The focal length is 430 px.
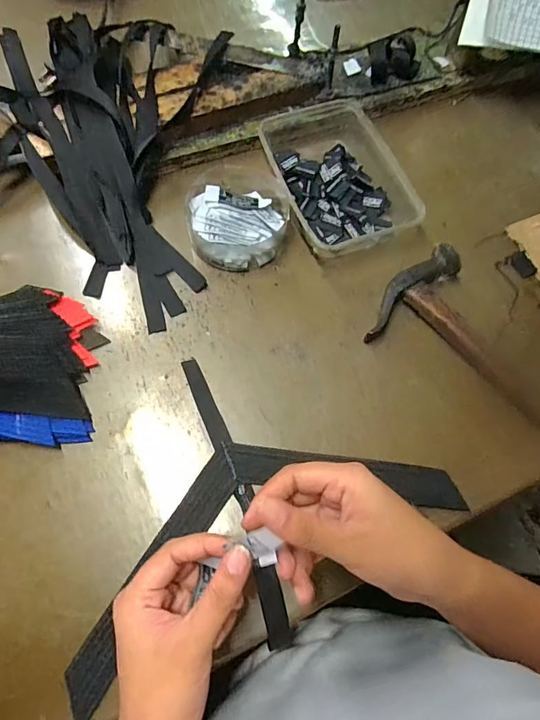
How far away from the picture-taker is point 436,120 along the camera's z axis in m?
0.52

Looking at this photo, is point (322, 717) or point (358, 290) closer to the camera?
point (322, 717)

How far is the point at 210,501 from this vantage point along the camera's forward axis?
13.33 inches

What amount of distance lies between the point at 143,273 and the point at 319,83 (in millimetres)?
279

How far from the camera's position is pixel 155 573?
0.25 metres

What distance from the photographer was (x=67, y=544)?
328mm

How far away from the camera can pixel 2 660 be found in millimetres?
300

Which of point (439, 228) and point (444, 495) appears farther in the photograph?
point (439, 228)

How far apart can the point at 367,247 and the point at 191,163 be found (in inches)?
8.18

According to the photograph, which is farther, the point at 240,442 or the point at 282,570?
the point at 240,442

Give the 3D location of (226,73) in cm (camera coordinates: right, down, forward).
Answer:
(-4.7, -30.7, 46.2)

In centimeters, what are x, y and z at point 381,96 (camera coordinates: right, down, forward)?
(12.8, -30.4, 49.7)

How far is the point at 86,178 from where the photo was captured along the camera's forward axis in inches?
15.97

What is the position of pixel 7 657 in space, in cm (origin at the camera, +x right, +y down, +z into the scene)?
(-18.3, 20.7, 30.0)

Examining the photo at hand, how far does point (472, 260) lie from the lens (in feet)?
1.43

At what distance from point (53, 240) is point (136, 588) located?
327 mm

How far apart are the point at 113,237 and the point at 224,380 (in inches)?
6.97

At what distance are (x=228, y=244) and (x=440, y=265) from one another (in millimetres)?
201

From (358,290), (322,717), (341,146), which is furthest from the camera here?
(341,146)

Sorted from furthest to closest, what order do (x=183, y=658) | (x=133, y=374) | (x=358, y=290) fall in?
(x=358, y=290)
(x=133, y=374)
(x=183, y=658)

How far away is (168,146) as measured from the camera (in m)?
0.44

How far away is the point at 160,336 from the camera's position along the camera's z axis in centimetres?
39.1

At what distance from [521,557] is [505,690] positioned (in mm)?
666
